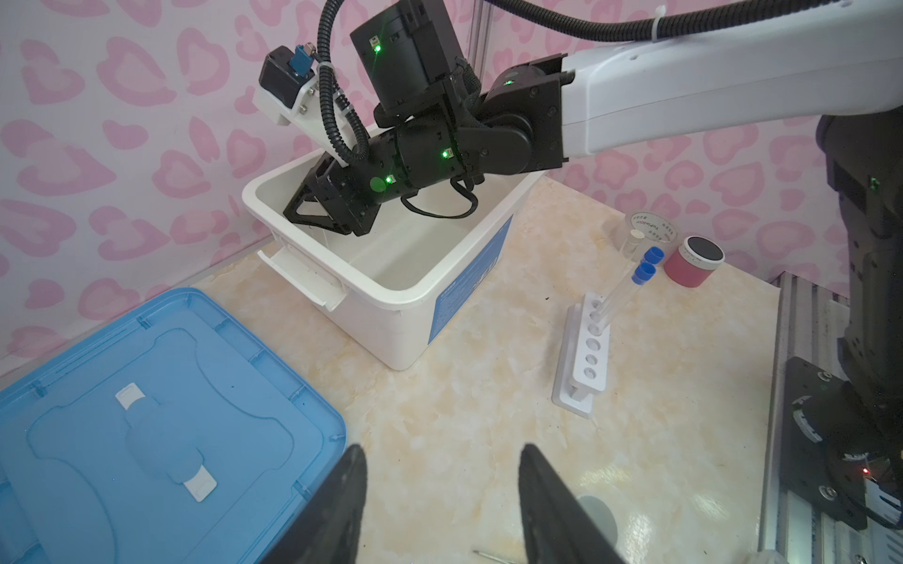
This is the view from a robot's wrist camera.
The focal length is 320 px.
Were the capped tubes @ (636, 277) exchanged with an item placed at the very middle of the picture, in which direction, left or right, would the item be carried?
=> right
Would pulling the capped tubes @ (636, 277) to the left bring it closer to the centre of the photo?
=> yes
